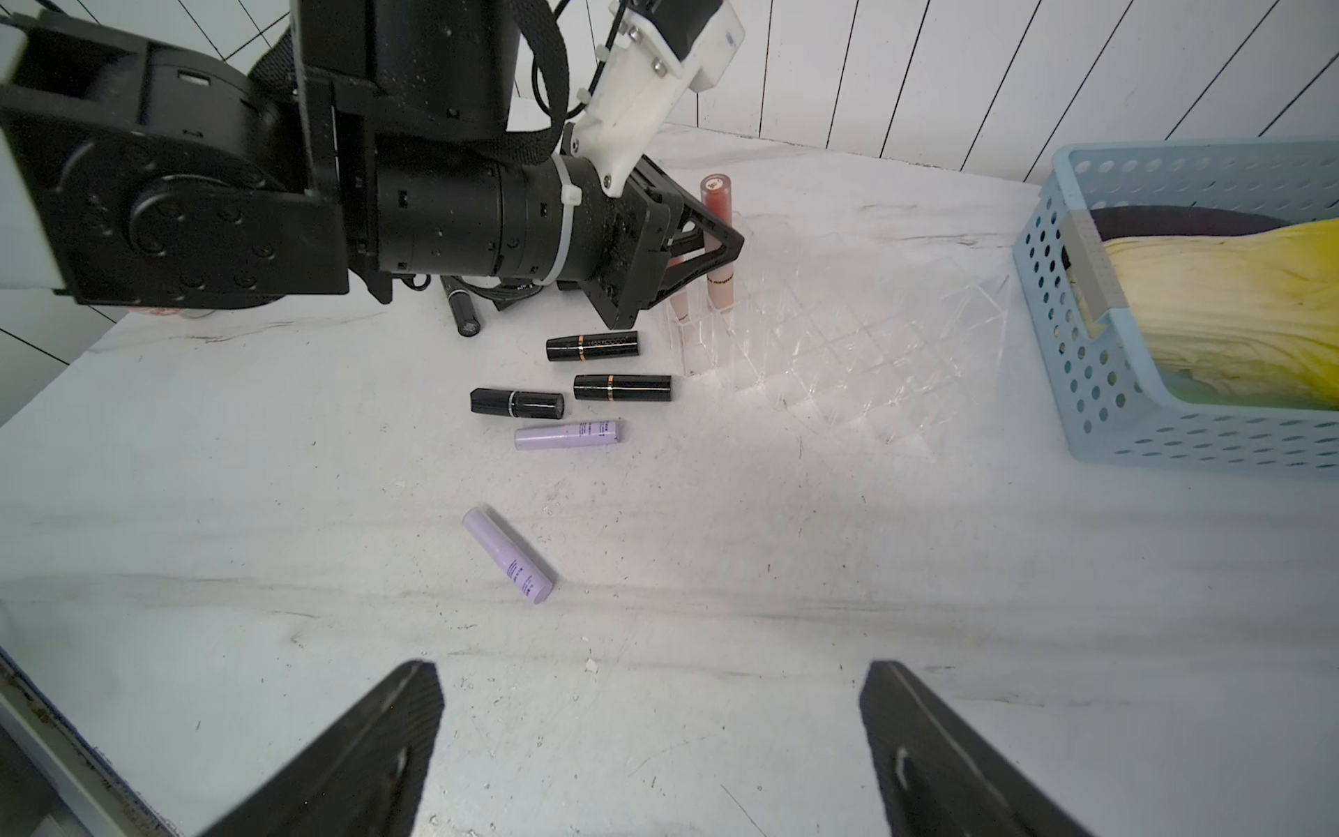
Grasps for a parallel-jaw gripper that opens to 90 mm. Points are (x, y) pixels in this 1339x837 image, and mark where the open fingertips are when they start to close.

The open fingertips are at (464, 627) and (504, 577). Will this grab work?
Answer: No

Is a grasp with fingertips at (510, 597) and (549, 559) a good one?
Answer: Yes

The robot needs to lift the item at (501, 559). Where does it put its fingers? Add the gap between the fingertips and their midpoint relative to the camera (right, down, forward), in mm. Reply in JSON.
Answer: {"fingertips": [[490, 578], [529, 534]], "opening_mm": 38, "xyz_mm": [-100, 92, 335]}

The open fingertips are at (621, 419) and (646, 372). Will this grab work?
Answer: Yes

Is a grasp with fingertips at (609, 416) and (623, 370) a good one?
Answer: Yes

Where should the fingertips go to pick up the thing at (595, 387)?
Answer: [[627, 421], [632, 368]]

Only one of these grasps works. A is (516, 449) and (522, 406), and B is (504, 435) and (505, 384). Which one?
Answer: B

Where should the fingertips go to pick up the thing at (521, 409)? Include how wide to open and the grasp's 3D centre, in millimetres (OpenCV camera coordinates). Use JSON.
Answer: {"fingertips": [[514, 432], [524, 388]], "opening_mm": 39, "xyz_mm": [-109, -7, 392]}

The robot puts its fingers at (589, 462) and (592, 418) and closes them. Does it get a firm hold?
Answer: Yes

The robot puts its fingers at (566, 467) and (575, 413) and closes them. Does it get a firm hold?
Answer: Yes

